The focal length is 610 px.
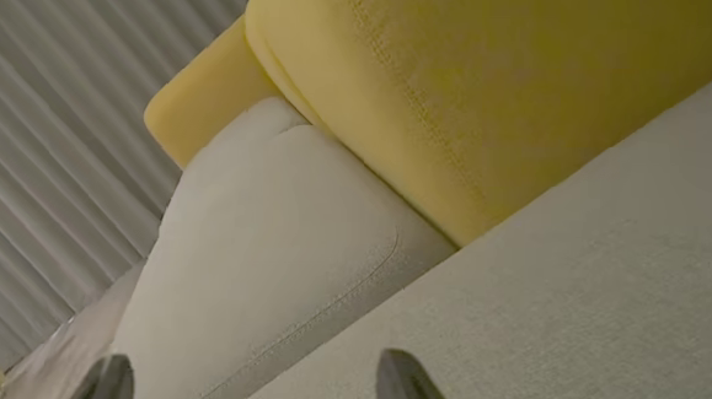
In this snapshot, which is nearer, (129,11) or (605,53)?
(605,53)

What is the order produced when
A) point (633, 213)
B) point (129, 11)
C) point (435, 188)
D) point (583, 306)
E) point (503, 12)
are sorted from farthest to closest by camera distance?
point (129, 11) → point (435, 188) → point (503, 12) → point (633, 213) → point (583, 306)

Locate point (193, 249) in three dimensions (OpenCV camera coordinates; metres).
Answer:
(-0.285, 0.085, 1.050)

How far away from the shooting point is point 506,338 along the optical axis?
1.084 ft

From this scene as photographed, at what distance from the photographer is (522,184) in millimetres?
575

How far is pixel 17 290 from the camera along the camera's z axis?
3.750 m

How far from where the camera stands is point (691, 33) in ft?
1.845

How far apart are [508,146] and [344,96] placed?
22.1 centimetres

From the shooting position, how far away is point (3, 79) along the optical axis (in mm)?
3511

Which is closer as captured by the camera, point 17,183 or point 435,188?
point 435,188

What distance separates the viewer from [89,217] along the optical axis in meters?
3.750

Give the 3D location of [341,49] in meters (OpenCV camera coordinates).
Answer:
(-0.016, -0.130, 0.578)

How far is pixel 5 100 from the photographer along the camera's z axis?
353.2 centimetres

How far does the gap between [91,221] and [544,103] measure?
3708 mm

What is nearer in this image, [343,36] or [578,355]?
[578,355]

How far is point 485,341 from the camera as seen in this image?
0.338 meters

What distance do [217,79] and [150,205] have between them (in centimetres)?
131.0

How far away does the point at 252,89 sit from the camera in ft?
9.297

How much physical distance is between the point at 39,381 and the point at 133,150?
1.539 metres

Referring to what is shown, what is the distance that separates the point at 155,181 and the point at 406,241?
3.390m

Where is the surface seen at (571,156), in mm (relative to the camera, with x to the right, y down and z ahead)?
(179, -32, 569)

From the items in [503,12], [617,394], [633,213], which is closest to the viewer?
[617,394]

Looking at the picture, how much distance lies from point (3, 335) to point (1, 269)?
497 millimetres
